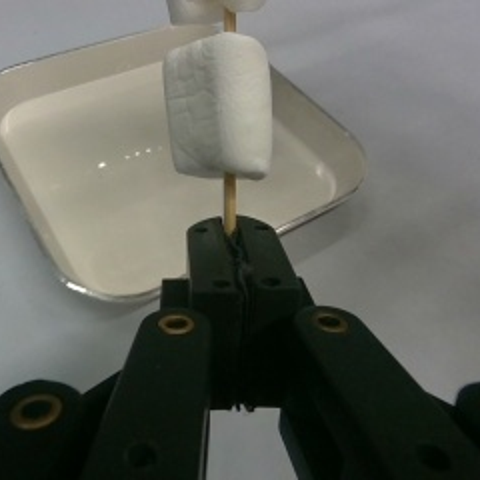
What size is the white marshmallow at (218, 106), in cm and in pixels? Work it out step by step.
Physical size ≈ 3.3 cm
Opposite edges: (218, 35), (218, 177)
Size in the image = 177 − 35 = 142 px
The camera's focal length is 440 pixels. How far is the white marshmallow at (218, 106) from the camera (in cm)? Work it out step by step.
Depth = focal length × physical size / size in the image = 440 × 3.3 / 142 = 10.2 cm
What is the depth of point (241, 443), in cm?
14.5
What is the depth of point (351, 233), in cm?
19.9
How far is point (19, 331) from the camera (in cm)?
16.2
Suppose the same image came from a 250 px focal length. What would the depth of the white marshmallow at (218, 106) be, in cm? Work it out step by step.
Depth = focal length × physical size / size in the image = 250 × 3.3 / 142 = 5.8 cm
